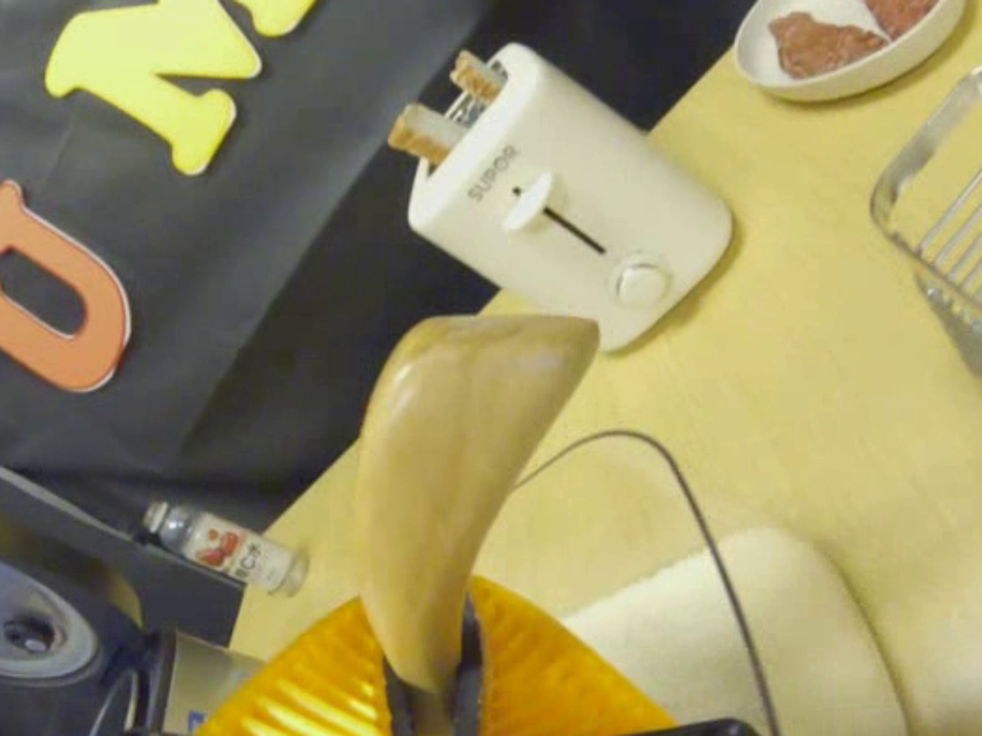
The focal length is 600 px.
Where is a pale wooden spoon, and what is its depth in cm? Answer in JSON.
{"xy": [446, 465], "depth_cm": 8.7}
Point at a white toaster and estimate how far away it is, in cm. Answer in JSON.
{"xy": [568, 203], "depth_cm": 31.1}
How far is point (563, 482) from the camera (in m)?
0.374
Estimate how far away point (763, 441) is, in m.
0.253
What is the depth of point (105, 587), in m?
0.321
